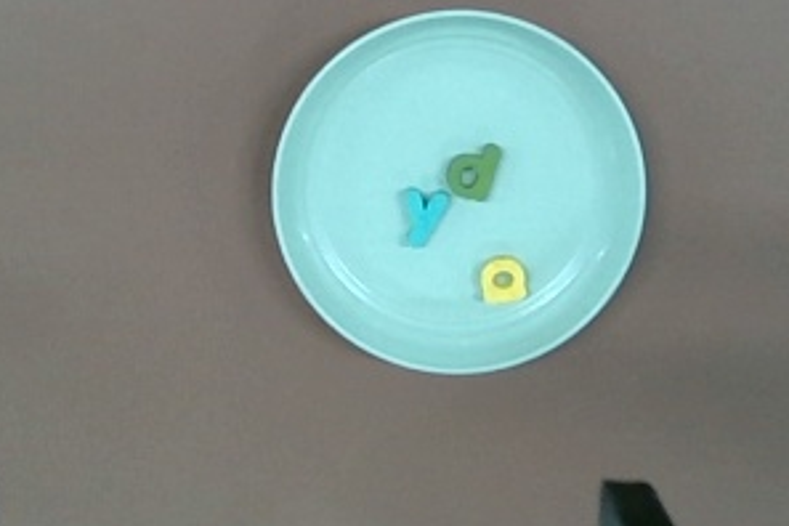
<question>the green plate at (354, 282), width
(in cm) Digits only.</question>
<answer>19.9</answer>
